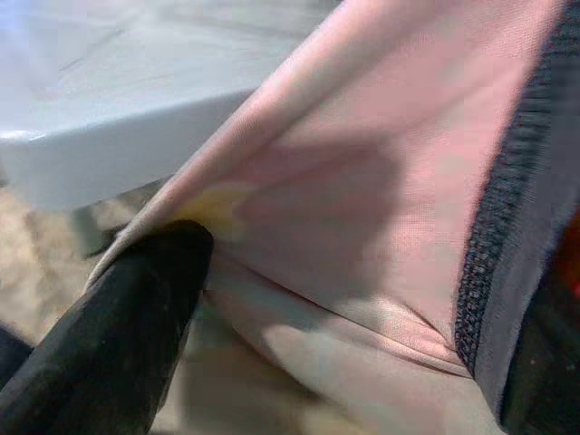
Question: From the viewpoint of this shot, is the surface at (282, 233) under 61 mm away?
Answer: No

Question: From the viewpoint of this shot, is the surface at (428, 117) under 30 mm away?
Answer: No

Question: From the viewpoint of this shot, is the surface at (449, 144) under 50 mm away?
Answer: No

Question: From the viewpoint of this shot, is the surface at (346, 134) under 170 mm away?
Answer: Yes

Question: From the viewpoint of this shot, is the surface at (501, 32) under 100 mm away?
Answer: Yes

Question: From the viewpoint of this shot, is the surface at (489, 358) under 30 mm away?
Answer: No

